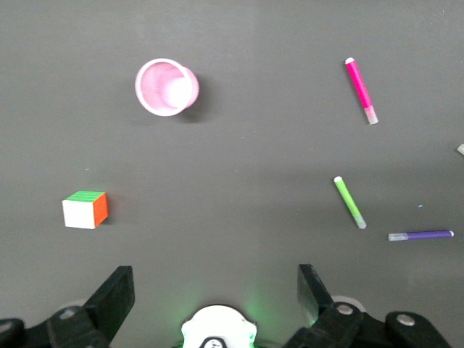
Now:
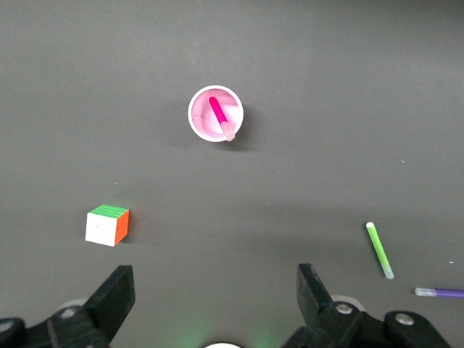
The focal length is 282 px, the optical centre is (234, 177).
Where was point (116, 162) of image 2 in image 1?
[83, 148]
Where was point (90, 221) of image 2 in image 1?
[67, 208]
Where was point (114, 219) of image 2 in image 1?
[90, 203]
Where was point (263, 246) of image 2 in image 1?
[238, 211]
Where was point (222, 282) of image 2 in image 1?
[204, 250]
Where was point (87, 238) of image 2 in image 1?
[67, 225]
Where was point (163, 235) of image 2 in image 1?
[141, 213]
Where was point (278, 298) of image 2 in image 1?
[259, 259]
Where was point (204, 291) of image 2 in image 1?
[188, 260]
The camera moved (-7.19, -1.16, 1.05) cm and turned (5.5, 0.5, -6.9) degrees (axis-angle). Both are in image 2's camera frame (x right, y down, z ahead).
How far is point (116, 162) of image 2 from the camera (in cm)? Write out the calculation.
In image 1: (83, 148)
Lens distortion: small
With the camera's turn undone = (83, 148) rotated by (-5.5, -0.5, 6.9) degrees = (84, 157)
Shift in x = 84 − 116 = -32 px
Pixels from centre = 84 − 234 = -150 px
Depth = (focal length × move right − pixels from centre × move ahead) / shift = (282 × (-7.19) − (-150) × 1.05) / (-32) = (-2027.58 − (-157.5)) / (-32) = -1870.08 / (-32) = 58.4 cm
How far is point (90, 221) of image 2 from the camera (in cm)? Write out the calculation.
In image 1: (67, 208)
Lens distortion: small
With the camera's turn undone = (67, 208) rotated by (-5.5, -0.5, 6.9) degrees = (57, 215)
Shift in x = 57 − 90 = -33 px
Pixels from centre = 57 − 234 = -177 px
Depth = (focal length × move right − pixels from centre × move ahead) / shift = (282 × (-7.19) − (-177) × 1.05) / (-33) = (-2027.58 − (-185.85)) / (-33) = -1841.73 / (-33) = 55.8 cm
